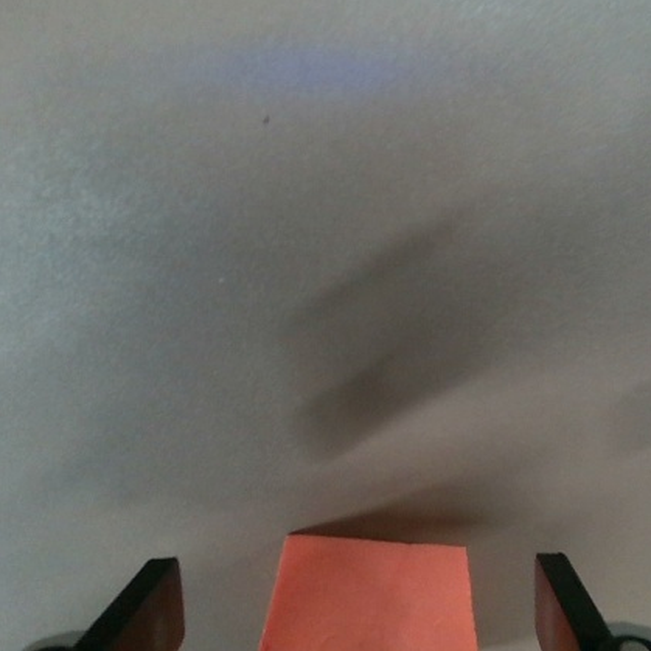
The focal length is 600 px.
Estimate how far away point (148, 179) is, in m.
0.152
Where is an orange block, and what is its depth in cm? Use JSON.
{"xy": [370, 628], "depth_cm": 17.5}
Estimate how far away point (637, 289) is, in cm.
16.6
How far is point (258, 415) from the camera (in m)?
0.184
